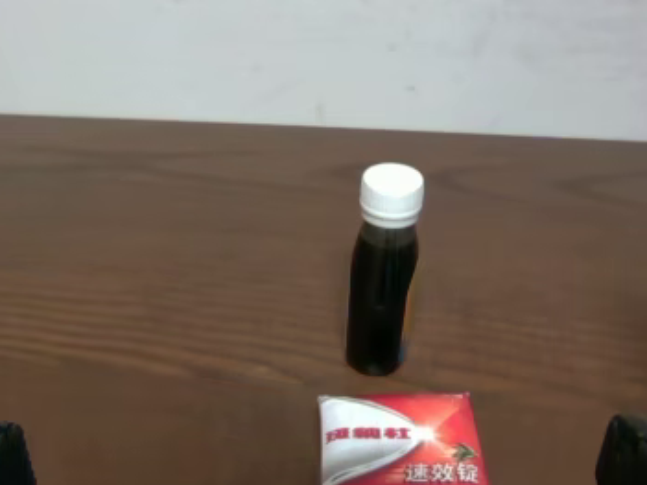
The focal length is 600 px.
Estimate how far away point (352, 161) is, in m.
0.552
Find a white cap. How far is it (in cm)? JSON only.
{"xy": [393, 181], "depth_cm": 28.1}
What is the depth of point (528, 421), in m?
0.304
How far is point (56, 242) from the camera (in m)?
0.445
